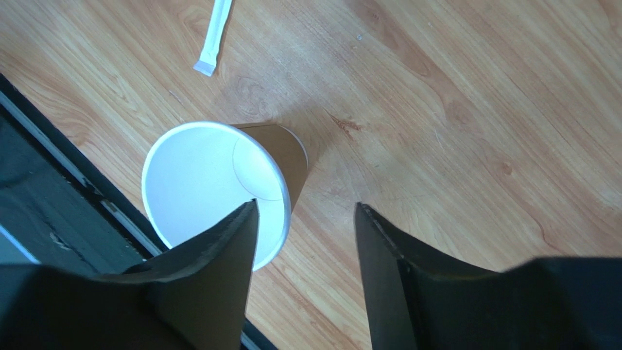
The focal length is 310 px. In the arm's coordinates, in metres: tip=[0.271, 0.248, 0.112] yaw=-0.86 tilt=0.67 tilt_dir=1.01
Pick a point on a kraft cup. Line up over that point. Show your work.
Kraft cup: pixel (247, 166)
Where the gripper would land: (336, 165)
Offset right in the picture ≈ -0.073 m
Offset up in the picture ≈ -0.003 m
Picture right, in the arm's axes = (cos(yaw), sin(yaw)) = (cos(-0.86), sin(-0.86)) = (0.652, -0.758)
Picture up, in the arm's axes = (-sin(yaw), cos(yaw)) = (0.758, 0.652)
Move = offset right * picture right + offset up * picture up = -0.073 * (0.652, -0.758) + (-0.003) * (0.758, 0.652) = (-0.050, 0.053) m
Goal = tip + move = (0.271, 0.248) + (-0.050, 0.053) = (0.221, 0.301) m
Length of the move = sqrt((-0.050)^2 + 0.053^2) = 0.073 m
Lined up already (within 0.02 m)? 0.073 >= 0.02, so no
